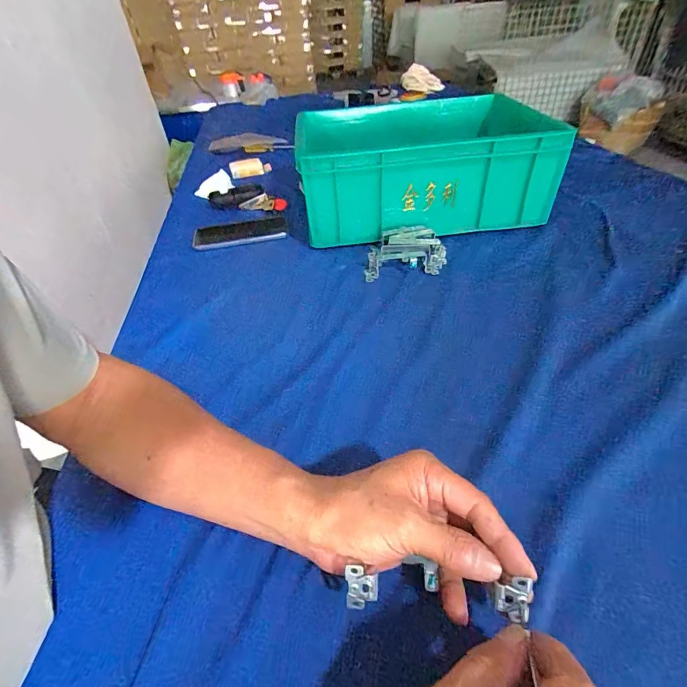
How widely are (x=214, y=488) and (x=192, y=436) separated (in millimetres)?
46

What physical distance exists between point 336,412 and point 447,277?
0.921ft

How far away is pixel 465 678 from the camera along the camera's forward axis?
0.184 m

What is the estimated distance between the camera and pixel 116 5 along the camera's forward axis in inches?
50.88

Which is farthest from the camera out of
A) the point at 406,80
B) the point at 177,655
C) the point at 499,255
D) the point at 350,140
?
the point at 406,80

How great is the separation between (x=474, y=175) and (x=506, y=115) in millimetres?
251

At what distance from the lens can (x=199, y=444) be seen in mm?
299

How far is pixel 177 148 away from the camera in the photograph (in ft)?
4.596

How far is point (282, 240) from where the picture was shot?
0.672 metres

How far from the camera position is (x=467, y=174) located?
581 millimetres

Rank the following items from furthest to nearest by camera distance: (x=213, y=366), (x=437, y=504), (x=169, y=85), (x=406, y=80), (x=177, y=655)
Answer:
(x=169, y=85)
(x=406, y=80)
(x=213, y=366)
(x=177, y=655)
(x=437, y=504)

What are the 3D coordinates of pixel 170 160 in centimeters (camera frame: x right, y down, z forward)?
(-63.3, -67.1, 141.4)

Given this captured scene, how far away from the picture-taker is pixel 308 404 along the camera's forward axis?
64.0cm

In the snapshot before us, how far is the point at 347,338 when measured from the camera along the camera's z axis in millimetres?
639

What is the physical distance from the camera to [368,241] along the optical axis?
25.01 inches

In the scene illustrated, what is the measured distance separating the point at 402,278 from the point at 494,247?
159mm

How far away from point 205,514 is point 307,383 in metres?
0.364

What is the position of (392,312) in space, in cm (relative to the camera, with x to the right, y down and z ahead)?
(7.6, -4.9, 60.1)

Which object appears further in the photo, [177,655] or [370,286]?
[370,286]

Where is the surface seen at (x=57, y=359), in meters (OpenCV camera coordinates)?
(-0.212, 0.012, 0.286)

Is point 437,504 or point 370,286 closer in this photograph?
point 437,504

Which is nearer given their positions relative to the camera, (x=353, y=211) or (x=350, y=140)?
(x=353, y=211)

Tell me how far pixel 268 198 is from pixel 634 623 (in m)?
0.842
